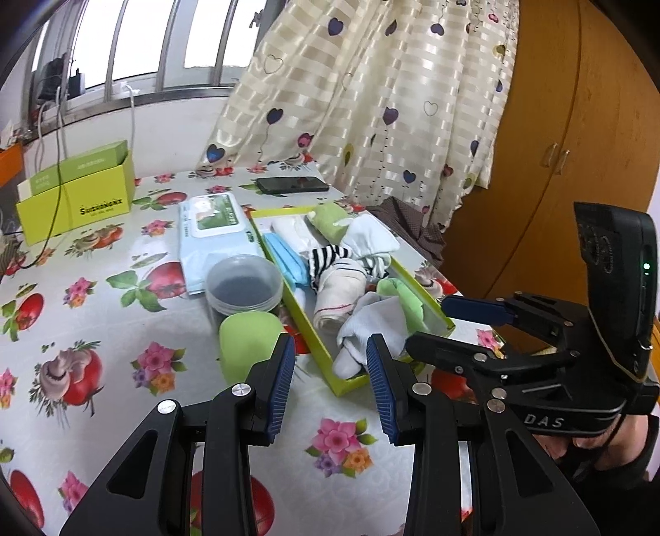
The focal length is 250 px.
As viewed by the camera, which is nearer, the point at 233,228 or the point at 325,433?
the point at 325,433

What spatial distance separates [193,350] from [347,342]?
5.68 inches

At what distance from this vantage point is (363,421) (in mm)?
193

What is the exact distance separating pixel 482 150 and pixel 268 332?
3.229ft

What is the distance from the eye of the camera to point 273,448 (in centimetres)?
16.1

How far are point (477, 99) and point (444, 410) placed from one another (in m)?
0.99

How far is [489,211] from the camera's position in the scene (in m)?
0.84

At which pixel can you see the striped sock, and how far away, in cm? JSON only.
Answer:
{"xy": [330, 257], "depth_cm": 27.7}

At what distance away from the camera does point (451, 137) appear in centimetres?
73.2

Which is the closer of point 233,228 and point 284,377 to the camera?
point 284,377

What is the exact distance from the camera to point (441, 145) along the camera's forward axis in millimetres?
716

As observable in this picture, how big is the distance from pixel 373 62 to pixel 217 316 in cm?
71.6

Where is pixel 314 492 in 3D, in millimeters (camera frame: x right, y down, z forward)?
(-10, 160, 137)

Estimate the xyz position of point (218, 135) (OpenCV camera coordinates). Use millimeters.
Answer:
(-264, -340, 500)

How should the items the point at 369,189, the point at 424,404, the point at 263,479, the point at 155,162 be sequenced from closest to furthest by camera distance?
the point at 424,404 < the point at 263,479 < the point at 155,162 < the point at 369,189

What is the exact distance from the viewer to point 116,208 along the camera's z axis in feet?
1.11

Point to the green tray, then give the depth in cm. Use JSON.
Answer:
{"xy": [351, 388], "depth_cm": 20.5}

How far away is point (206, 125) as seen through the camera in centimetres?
48.3

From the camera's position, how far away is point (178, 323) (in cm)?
22.6
